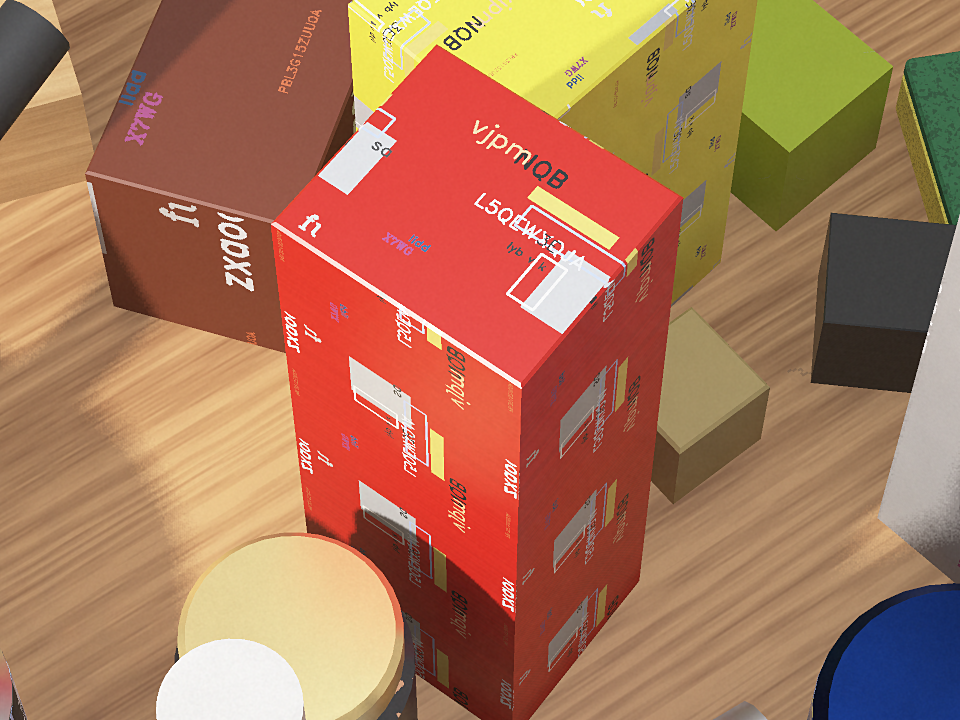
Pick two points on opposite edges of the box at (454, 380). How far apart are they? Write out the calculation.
Real span ≈ 10.0 cm
Endpoints: (287, 362), (659, 404)
Span in the image = √((659 - 287)² + (404 - 362)²) = 374 px
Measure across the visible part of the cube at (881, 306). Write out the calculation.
Real span ≈ 5.3 cm
Endpoints: (873, 388), (890, 218)
Span in the image = √((890 - 873)² + (388 - 218)²) = 171 px
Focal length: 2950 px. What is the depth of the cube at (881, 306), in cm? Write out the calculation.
Distance from the camera = focal length · real span / span in the image = 2950 · 5.3 / 171 = 91.4 cm
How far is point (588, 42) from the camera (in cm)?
75.7
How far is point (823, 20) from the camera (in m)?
0.908
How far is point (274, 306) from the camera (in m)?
0.879
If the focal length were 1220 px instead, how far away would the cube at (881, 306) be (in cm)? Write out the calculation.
Distance from the camera = focal length · real span / span in the image = 1220 · 5.3 / 171 = 37.8 cm
